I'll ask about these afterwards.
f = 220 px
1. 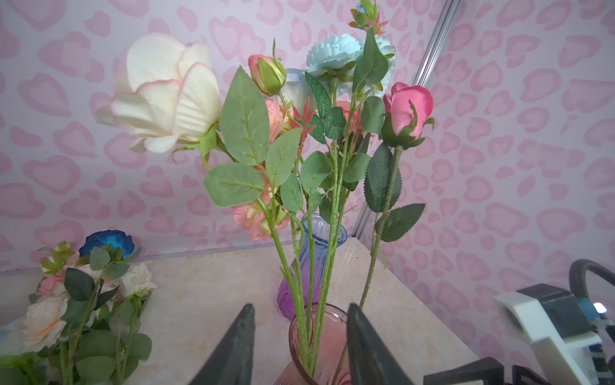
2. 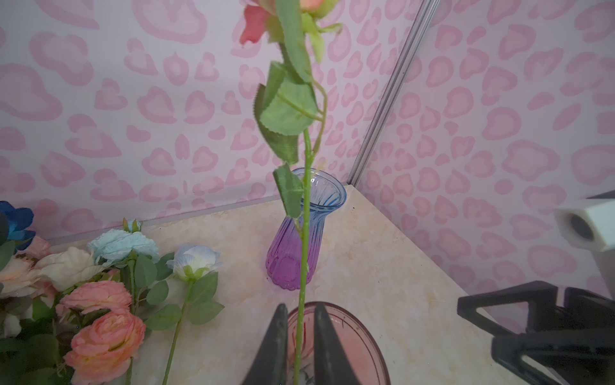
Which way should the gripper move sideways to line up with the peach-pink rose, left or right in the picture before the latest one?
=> right
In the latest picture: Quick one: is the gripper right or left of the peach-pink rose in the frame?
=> right
